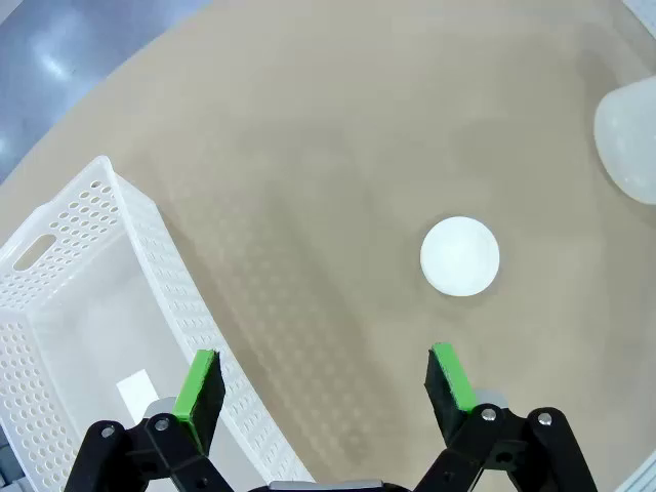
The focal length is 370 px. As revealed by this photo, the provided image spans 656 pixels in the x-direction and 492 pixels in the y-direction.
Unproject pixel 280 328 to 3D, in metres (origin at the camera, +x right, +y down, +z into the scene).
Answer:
(-0.032, 0.053, 0.253)

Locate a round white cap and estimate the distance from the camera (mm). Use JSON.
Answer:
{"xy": [460, 257], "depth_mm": 238}

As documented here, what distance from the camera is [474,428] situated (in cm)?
8.7

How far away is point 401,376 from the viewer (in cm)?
24.1

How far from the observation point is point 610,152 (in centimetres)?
24.0

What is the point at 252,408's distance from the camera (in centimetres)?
23.0

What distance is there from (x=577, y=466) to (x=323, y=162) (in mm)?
242

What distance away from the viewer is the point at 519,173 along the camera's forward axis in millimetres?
251

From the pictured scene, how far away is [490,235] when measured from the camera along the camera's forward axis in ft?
0.779

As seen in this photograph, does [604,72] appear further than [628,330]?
Yes

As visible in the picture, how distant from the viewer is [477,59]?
0.874 ft

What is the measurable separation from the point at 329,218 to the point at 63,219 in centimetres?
19.3

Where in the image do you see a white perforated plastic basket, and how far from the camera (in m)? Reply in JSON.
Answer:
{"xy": [124, 278], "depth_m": 0.268}

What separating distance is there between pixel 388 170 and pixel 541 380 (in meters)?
0.193

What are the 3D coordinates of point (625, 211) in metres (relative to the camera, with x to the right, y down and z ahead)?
(0.251, -0.034, 0.238)

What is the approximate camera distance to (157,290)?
0.192 meters

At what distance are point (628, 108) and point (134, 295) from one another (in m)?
0.423
